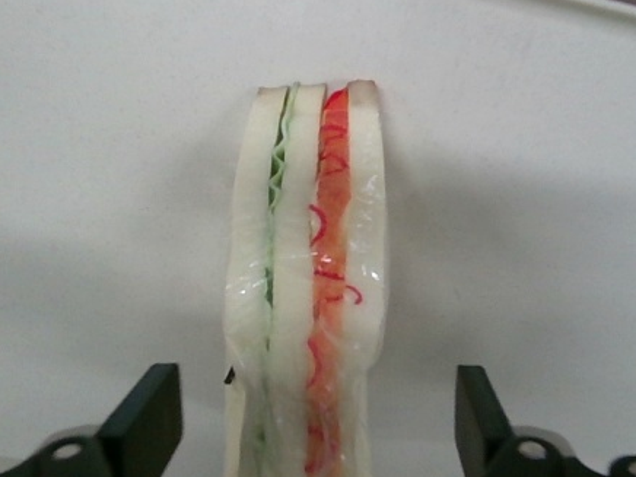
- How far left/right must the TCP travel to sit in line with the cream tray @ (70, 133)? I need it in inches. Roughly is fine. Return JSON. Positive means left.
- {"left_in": 4}
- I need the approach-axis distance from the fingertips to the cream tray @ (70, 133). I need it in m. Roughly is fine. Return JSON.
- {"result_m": 0.07}
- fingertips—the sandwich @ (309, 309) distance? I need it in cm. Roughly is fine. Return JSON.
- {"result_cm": 2}
